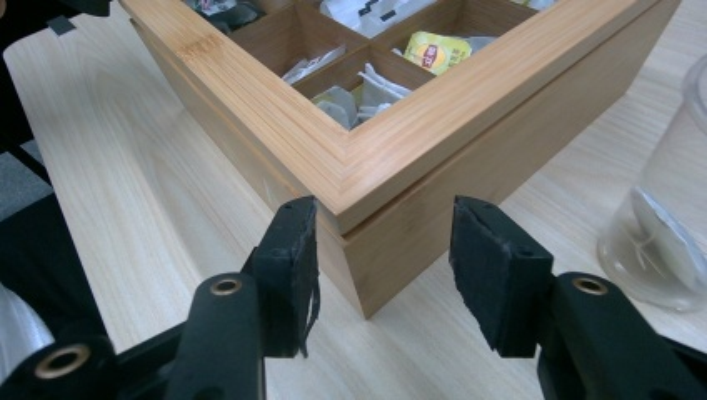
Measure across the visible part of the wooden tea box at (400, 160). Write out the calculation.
Physical size: about 13.4 cm
Endpoints: (400, 22), (400, 289)
Size in pixels = 289 - 22 = 267 px
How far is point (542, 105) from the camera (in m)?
0.153
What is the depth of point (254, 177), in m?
0.197
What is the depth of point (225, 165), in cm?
24.8
